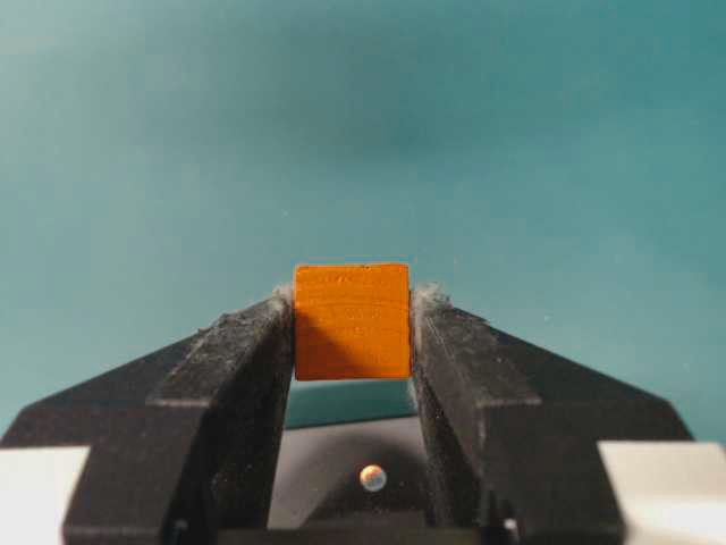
Is the camera more than 30 cm away from the block @ (353, 321)? (yes/no)
Answer:
No.
Is the spot at pixel (251, 232) nearer the camera than the spot at pixel (326, 324) is? (yes/no)
Answer:
No.
the depth at the spot at pixel (553, 336)? Reply in plain English.
Answer:
Roughly 32.9 cm from the viewpoint.
is the spot at pixel (698, 504) more distant from the lens than the spot at pixel (705, 177)
(yes/no)
Answer:
No.
Is the separation between the spot at pixel (651, 52) and the camera under 20 cm? (yes/no)
Answer:
No.
Say the depth of the spot at pixel (35, 366). Reply in plain English.
Answer:
It's about 32.9 cm away.
